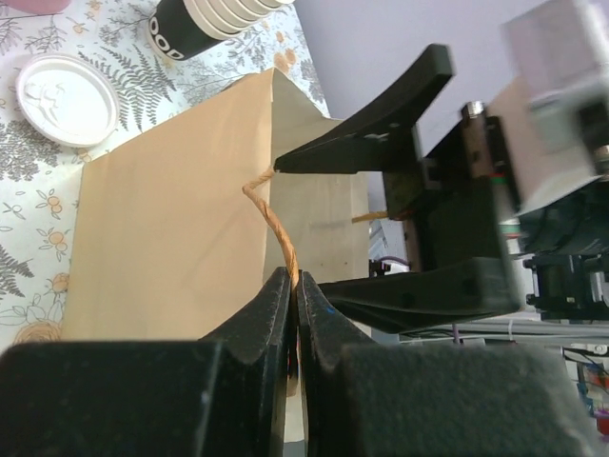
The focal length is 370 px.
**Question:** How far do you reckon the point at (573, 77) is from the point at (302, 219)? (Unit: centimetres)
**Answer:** 22.5cm

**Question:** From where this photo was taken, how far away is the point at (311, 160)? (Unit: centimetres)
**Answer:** 24.4cm

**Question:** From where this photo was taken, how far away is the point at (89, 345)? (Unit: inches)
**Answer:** 1.3in

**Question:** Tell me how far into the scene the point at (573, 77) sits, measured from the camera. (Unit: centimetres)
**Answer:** 11.5cm

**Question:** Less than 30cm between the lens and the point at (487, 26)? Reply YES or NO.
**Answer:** NO

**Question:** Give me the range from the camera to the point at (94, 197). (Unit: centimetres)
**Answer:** 34.5cm

